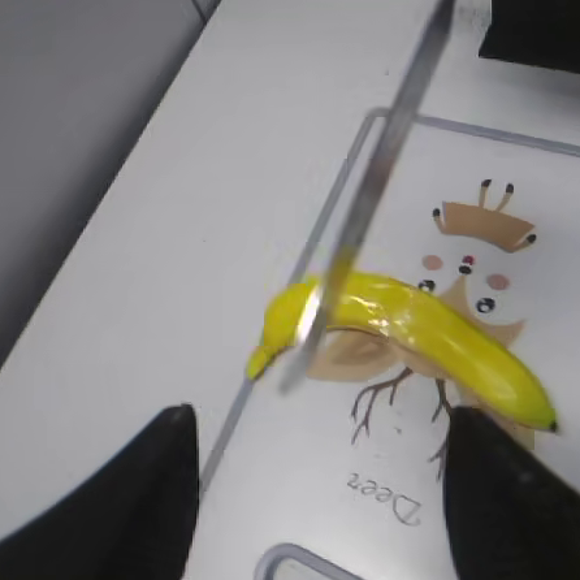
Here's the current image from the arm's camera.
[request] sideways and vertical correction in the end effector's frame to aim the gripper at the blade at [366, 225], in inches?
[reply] Shift 1.3 inches to the right and 1.4 inches down.
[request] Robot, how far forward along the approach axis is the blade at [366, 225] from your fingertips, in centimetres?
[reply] 30.2 centimetres along the approach axis.
